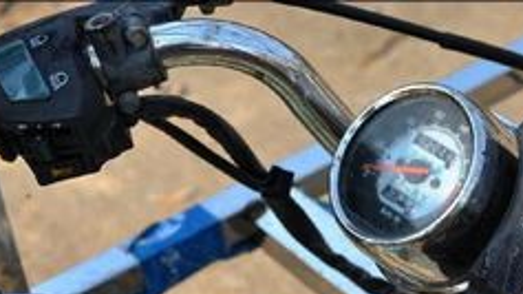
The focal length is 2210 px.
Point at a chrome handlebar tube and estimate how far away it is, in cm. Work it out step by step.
Location: (259, 67)
Endpoints: (157, 25), (351, 118)
Size in the image = sqrt((351 - 157)^2 + (118 - 25)^2) = 215 px
True size ≈ 10.2 cm
Depth = focal length * true size / size in the image = 2210 * 10.2 / 215 = 104.8 cm
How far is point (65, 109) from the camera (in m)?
1.009
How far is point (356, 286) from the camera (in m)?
1.195
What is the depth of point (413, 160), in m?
1.048
